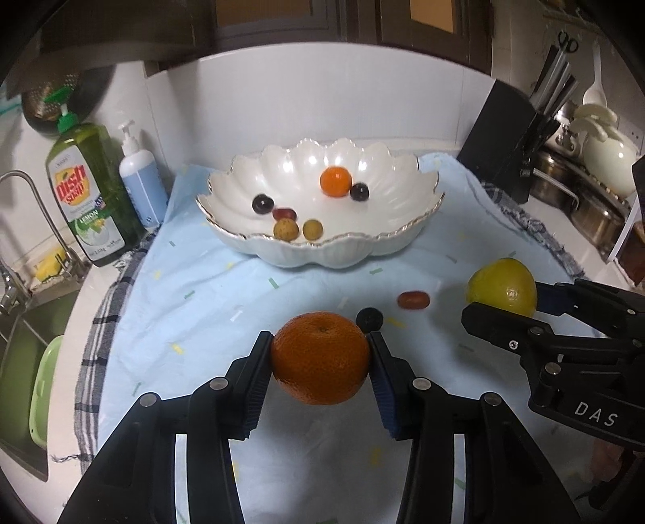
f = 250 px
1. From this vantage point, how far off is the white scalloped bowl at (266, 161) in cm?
35.6
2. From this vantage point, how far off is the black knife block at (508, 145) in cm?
29.9
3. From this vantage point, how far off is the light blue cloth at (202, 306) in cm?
22.2
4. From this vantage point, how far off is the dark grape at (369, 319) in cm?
19.6
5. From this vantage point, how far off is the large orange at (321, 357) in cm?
9.5
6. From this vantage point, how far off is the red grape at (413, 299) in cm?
20.9
